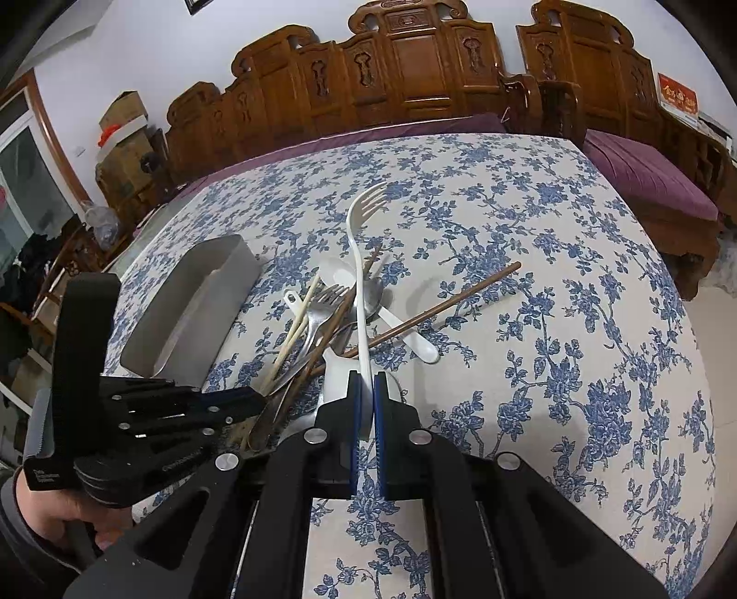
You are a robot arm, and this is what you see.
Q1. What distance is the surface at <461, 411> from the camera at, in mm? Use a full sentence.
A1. Along the camera's viewing axis, the surface at <461, 411> is 183 millimeters out.

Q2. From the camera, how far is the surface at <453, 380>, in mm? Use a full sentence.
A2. From the lens, the surface at <453, 380> is about 199 millimeters away.

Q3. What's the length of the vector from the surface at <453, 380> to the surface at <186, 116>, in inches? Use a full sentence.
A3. Between the surface at <453, 380> and the surface at <186, 116>, the distance is 83.1 inches.

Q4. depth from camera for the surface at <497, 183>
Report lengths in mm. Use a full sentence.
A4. The surface at <497, 183> appears at a camera distance of 353 millimeters.

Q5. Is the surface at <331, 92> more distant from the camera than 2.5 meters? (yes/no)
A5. no

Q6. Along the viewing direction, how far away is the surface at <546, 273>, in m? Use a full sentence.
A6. The surface at <546, 273> sits 0.235 meters from the camera.

